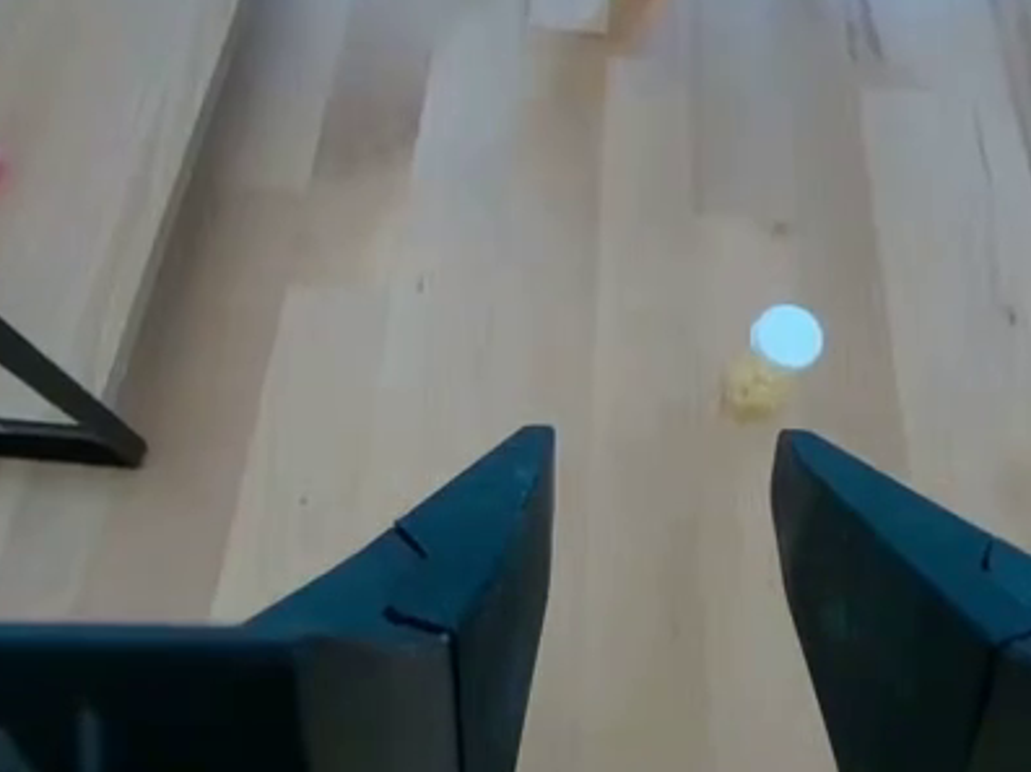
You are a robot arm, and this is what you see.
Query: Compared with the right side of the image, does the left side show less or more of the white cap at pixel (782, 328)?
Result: less
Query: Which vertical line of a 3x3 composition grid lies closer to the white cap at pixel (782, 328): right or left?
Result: right
